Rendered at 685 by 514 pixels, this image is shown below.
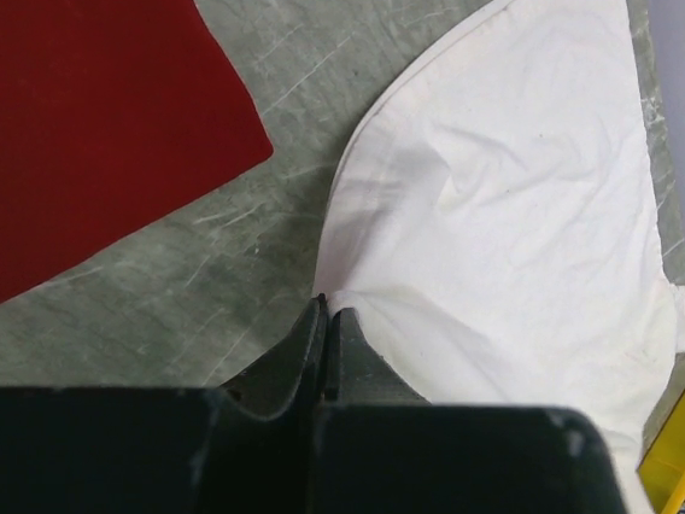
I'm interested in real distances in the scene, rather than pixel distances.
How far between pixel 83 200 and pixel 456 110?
0.25 metres

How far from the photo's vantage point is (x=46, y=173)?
16.7 cm

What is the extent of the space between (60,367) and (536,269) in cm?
35.2

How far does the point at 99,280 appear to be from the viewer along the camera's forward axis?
0.23 m

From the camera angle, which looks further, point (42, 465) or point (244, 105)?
point (244, 105)

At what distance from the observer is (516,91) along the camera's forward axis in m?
0.36

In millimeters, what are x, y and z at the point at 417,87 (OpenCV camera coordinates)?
(50, -111, 307)

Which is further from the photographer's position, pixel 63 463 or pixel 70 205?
pixel 70 205

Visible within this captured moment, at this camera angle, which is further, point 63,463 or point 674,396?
point 674,396

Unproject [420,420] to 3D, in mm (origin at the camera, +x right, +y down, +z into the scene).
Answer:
(5, 11, 33)

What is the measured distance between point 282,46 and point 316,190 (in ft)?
0.27

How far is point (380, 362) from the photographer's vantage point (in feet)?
0.31

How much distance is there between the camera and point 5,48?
0.511 ft

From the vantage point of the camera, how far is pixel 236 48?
24.3 centimetres

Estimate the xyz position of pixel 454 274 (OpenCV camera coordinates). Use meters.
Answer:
(0.082, 0.013, 0.345)

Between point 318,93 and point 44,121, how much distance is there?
0.15 metres

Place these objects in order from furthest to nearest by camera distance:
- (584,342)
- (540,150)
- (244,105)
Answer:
(584,342) → (540,150) → (244,105)

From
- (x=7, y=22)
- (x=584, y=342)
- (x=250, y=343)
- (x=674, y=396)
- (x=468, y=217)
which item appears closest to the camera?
(x=7, y=22)

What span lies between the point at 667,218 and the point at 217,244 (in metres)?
0.54

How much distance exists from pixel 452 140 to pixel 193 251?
0.19 m

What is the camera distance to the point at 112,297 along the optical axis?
235 mm

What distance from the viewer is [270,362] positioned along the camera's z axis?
0.09m

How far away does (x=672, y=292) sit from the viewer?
554 mm
